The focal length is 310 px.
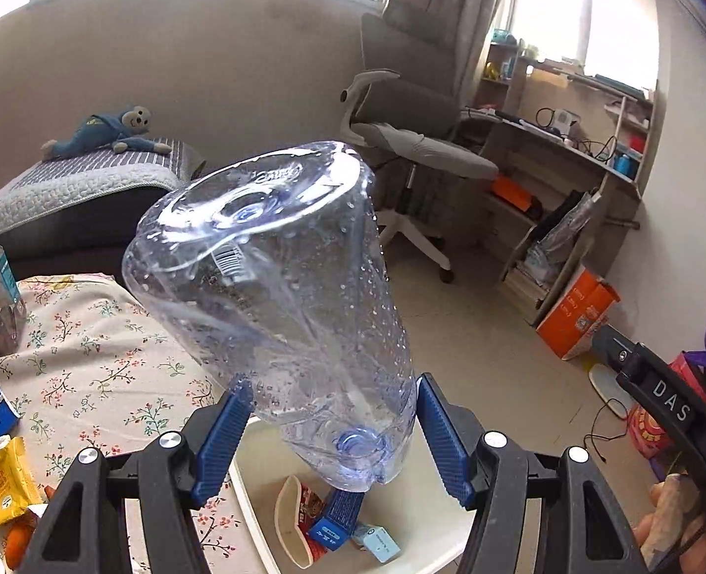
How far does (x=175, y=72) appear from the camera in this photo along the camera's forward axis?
2.473ft

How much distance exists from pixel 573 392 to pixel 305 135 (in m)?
1.433

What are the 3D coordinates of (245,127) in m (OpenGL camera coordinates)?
(-0.413, 0.637, -1.037)

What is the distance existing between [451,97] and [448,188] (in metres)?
0.448

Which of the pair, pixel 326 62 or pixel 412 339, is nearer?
pixel 412 339

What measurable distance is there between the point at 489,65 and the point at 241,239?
190.4 centimetres

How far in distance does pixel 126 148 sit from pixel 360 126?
2.583 ft

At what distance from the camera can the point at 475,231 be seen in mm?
1525

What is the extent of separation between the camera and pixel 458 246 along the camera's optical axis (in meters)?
1.524

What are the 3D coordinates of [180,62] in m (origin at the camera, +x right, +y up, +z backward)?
(-0.592, 0.822, -0.740)

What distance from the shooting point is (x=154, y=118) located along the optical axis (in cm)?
81.7

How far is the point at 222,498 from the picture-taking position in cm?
20.1

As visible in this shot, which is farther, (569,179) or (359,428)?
(569,179)

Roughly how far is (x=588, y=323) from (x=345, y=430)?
3.753 feet

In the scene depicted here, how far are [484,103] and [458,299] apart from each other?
1.160m

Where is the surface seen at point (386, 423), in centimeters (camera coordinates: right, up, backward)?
(1.2, -4.5, -9.3)

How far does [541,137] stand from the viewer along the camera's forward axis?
36.78 inches

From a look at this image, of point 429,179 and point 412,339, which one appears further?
point 429,179

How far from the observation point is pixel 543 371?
868mm

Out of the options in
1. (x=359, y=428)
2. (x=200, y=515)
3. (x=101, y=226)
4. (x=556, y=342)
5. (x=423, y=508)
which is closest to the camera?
(x=359, y=428)

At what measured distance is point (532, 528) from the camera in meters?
0.456

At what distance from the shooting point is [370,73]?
0.805 metres

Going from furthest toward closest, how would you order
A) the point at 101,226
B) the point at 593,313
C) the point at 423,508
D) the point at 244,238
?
the point at 593,313, the point at 101,226, the point at 423,508, the point at 244,238
